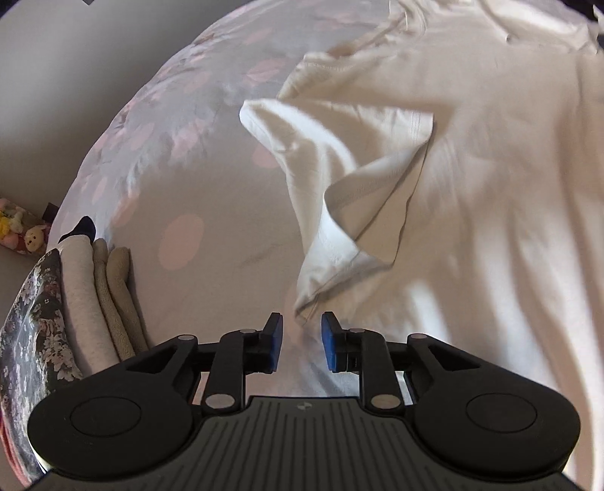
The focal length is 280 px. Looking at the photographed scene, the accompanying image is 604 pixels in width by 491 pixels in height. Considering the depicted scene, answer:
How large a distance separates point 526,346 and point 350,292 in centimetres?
12.6

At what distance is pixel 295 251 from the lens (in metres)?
0.221

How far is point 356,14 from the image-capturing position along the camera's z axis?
32.8 centimetres

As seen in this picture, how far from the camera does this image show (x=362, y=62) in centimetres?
27.2

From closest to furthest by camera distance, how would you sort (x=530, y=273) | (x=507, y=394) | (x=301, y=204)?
(x=507, y=394), (x=530, y=273), (x=301, y=204)

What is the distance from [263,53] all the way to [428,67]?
0.282 m

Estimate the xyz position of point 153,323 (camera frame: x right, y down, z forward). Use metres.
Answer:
(-0.159, 0.075, 0.262)

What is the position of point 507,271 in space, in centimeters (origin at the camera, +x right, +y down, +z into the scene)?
(12.9, 1.2, 14.4)

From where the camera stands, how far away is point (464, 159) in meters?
0.178

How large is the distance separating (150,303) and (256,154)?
0.655 ft

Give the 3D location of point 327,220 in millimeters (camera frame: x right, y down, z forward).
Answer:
(15, -19, 172)

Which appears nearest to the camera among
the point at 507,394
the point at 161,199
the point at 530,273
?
the point at 507,394

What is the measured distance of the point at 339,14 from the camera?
13.64 inches

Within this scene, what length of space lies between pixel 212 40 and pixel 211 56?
5.30 inches

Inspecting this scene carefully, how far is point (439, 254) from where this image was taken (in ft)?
0.551

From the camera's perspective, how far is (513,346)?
128mm

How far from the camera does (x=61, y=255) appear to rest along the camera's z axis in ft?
0.850

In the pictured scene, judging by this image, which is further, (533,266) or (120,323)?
(120,323)

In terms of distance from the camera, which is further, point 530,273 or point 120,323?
point 120,323

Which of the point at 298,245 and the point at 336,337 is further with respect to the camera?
the point at 298,245

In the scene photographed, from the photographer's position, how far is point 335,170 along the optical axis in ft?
0.683

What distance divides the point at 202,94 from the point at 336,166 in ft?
1.132

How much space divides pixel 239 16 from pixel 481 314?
857 millimetres
